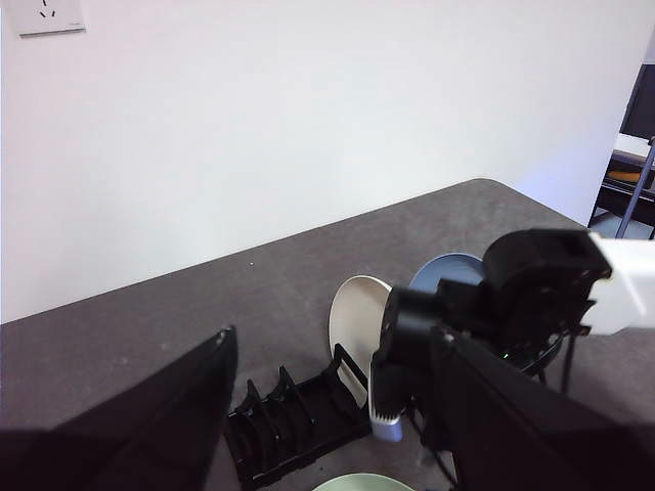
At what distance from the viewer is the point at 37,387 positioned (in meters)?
0.721

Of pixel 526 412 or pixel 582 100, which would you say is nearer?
pixel 526 412

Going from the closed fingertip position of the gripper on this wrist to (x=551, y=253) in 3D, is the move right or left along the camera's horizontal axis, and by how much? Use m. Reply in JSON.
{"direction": "right", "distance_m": 0.145}

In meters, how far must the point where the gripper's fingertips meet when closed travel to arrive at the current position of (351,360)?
0.560

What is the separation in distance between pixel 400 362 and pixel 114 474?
310mm

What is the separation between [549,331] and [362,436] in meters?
0.399

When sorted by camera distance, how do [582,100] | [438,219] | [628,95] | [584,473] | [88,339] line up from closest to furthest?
[584,473] < [88,339] < [438,219] < [582,100] < [628,95]

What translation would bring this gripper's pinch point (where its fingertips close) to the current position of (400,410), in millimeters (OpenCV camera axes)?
(56, 113, 264)

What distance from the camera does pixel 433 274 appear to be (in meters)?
0.758

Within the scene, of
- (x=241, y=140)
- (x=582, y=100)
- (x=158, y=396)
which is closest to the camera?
(x=158, y=396)

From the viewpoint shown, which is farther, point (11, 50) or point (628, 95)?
point (628, 95)

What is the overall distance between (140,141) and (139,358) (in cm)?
36.7

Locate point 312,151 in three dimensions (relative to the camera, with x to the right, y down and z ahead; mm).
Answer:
(-48, -200, 984)

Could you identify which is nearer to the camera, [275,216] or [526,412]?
[526,412]

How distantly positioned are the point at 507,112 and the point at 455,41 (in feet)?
0.927

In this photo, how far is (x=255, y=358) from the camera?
0.774 m

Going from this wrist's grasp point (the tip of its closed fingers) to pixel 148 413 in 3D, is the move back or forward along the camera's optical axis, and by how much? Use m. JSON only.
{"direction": "back", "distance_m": 0.049}

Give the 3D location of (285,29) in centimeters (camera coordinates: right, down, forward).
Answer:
(-8.8, -38.4, 82.3)

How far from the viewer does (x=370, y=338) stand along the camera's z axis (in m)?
0.689

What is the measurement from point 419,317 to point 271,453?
0.375m

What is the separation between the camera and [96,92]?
28.71 inches

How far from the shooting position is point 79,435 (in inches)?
2.70

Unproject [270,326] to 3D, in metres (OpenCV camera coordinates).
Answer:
(-0.116, 0.145, 0.834)

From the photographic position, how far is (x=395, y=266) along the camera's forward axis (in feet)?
3.170

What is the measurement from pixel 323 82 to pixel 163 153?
33.5 centimetres

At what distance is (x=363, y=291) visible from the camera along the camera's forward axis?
676 mm

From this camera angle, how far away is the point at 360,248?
3.363 ft
